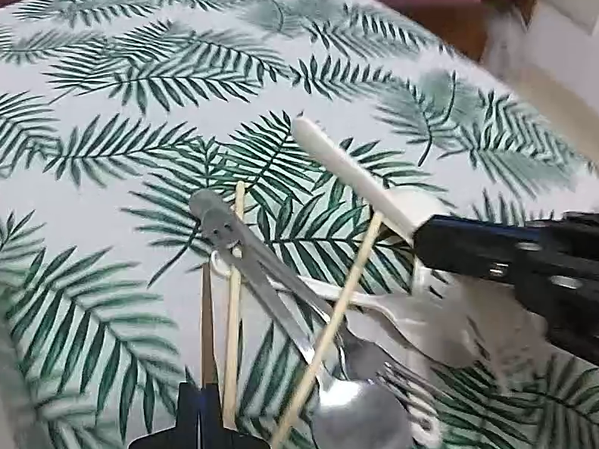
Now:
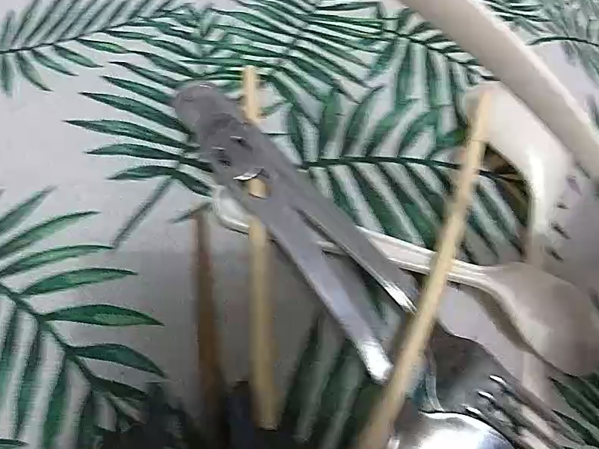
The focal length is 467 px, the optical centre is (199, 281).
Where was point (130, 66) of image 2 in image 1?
[161, 177]
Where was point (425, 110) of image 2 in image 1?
[349, 209]
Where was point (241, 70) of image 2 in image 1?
[233, 184]
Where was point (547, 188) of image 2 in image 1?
hidden
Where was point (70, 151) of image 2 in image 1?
[122, 226]
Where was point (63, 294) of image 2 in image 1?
[117, 308]
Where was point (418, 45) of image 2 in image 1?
hidden
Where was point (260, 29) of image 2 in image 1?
[246, 157]
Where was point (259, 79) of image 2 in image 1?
[245, 189]
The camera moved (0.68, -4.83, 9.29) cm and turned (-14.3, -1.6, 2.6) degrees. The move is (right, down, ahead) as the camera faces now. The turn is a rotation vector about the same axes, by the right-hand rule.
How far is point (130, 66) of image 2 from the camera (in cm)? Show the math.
In image 1: (161, 177)
Lens distortion: too large to triangulate
Estimated depth ≈ 17.7 cm
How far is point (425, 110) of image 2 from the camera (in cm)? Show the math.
In image 1: (349, 209)
Lens distortion: too large to triangulate
Estimated depth ≈ 16.2 cm
